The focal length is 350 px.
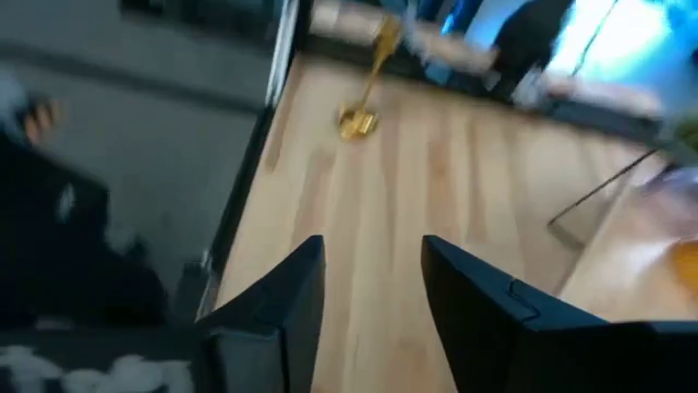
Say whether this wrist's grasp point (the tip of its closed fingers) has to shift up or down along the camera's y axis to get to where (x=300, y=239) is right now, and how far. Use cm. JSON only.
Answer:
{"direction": "down", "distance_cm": 3.5}

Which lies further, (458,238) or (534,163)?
(534,163)

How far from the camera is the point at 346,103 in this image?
56.2 centimetres

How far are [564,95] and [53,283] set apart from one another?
822 millimetres

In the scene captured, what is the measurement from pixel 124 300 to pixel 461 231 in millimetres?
397

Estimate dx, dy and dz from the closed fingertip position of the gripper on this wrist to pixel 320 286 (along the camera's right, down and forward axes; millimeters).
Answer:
(-18, 6, -16)

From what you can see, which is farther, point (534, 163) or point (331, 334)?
point (534, 163)

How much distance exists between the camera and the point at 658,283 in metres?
0.311

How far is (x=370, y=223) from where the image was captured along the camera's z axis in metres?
0.454

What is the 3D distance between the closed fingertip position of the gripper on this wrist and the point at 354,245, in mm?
327

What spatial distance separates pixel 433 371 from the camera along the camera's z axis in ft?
1.222

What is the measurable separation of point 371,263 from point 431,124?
0.268m

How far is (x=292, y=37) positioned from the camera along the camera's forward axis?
526 mm

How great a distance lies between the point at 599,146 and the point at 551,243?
26.9 centimetres

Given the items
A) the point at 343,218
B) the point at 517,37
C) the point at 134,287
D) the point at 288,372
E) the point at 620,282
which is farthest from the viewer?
the point at 517,37

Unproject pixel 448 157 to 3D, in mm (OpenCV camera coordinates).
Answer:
(153, -56, 544)

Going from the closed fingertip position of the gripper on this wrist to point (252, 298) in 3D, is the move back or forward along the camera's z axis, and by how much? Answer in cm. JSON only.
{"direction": "back", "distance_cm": 4.2}

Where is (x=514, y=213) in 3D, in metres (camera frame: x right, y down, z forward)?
(0.239, 0.028, 0.511)

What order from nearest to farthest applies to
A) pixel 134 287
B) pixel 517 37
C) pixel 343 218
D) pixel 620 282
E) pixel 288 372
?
pixel 288 372 < pixel 620 282 < pixel 134 287 < pixel 343 218 < pixel 517 37

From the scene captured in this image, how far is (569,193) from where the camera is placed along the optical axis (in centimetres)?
55.7

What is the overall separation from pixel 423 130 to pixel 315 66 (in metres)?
0.211

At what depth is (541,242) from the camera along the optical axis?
49.4 cm

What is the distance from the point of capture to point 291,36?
52.2 cm

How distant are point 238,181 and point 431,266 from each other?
15.18 inches

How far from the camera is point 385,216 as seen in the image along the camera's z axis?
0.464 metres

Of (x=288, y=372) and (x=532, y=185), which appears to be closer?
(x=288, y=372)

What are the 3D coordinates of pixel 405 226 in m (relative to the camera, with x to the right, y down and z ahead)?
(0.073, 0.042, 0.461)
